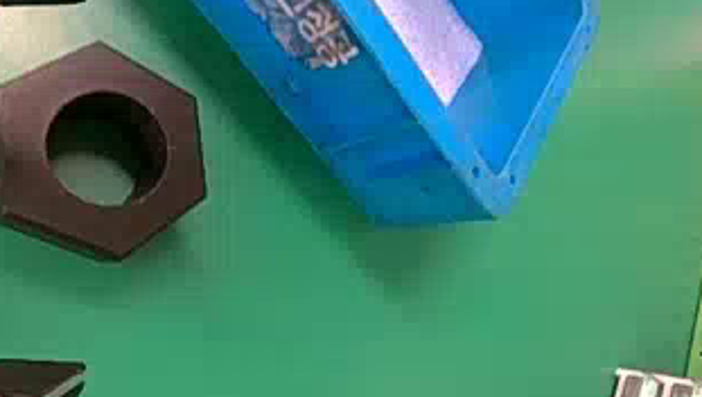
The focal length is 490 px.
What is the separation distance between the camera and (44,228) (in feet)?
0.639

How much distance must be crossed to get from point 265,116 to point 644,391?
478 mm

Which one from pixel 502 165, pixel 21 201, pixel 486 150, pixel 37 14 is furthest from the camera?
pixel 486 150

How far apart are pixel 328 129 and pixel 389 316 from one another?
0.147 meters

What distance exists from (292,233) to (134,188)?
104 millimetres

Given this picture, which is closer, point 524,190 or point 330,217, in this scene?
point 330,217

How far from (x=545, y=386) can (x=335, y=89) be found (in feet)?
1.180

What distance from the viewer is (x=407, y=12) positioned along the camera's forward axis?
0.391 m

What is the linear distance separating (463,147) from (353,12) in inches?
3.74

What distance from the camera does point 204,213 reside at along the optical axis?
11.02 inches

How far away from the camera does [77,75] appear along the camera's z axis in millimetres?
198

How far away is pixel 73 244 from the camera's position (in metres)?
0.209

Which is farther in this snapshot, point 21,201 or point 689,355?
point 689,355

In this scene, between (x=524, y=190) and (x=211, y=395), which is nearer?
(x=211, y=395)

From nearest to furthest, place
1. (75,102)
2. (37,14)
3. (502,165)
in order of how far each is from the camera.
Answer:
(75,102) → (37,14) → (502,165)

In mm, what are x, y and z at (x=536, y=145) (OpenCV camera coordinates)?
(119, -34, 320)

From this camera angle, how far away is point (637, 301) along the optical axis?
60.6 centimetres

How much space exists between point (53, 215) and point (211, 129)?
11.7 cm

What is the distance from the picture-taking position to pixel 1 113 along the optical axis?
7.10 inches

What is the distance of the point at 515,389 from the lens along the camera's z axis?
0.445 m

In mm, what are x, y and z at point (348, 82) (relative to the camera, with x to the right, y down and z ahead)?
(-2, -67, 279)

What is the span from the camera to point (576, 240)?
0.538 metres

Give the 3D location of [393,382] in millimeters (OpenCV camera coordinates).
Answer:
(30, 133, 358)
